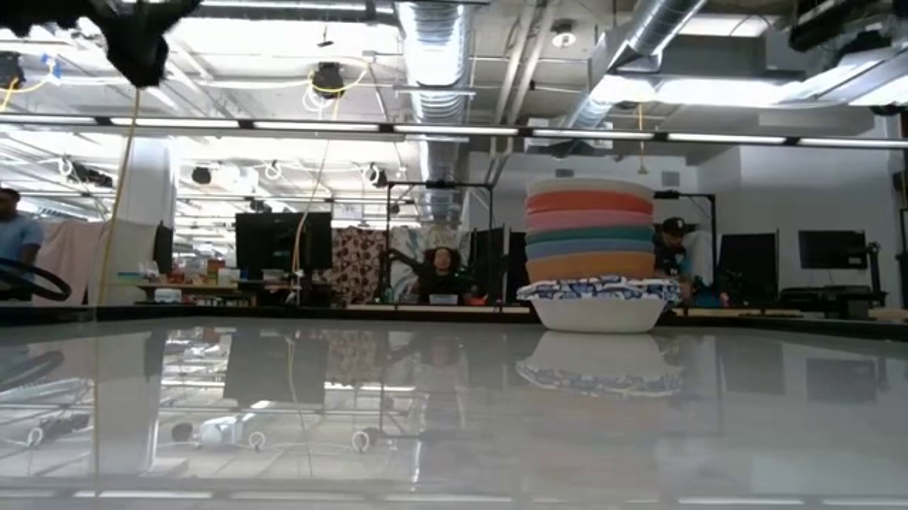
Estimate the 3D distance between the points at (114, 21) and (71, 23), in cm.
3.5
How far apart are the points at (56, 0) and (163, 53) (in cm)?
9.6
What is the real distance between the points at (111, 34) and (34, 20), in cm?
5.1
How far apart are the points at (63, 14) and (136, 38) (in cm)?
5.0
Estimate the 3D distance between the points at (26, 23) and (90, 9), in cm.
5.2
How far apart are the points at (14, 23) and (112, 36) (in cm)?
6.6
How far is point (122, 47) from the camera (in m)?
0.414
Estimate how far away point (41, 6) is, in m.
0.367
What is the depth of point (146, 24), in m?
0.399
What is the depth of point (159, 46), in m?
0.463
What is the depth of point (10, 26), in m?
0.380
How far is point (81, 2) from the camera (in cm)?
38.0
